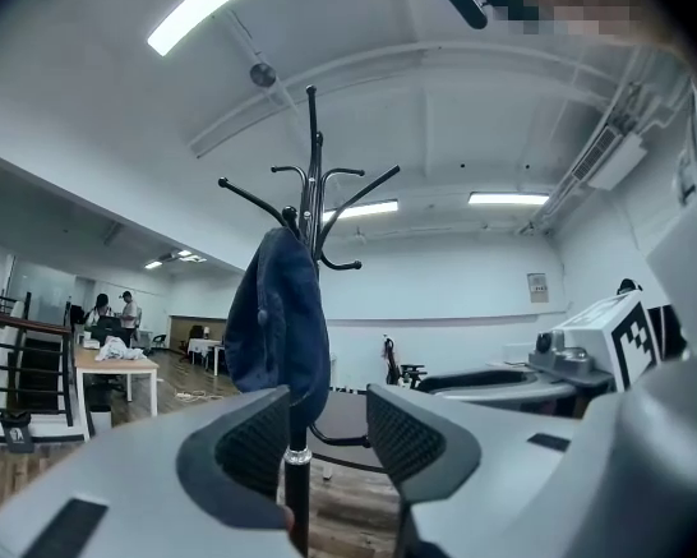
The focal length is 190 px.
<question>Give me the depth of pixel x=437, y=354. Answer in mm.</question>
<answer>3211</answer>
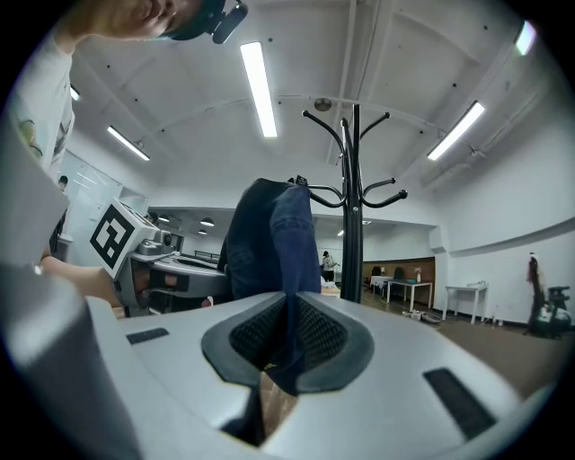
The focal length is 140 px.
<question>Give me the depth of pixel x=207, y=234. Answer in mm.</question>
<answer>4607</answer>
